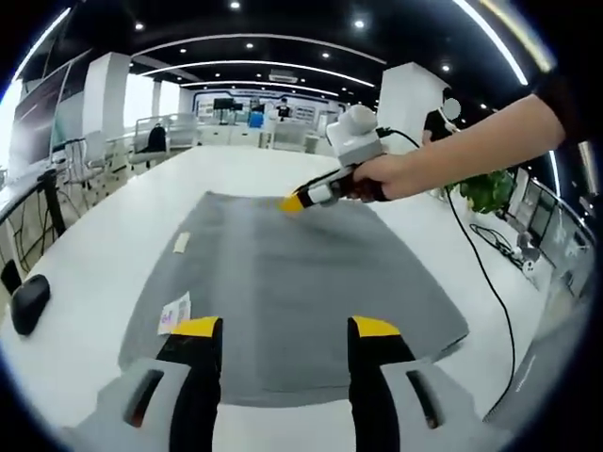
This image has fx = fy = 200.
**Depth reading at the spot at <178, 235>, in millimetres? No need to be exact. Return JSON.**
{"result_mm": 255}

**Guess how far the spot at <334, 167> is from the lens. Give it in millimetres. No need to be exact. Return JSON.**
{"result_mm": 827}

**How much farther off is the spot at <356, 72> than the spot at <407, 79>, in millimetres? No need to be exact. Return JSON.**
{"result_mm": 1385}

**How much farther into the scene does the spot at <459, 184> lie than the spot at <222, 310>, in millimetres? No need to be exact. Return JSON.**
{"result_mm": 411}

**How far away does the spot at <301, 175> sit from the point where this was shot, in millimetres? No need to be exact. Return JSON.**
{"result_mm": 610}

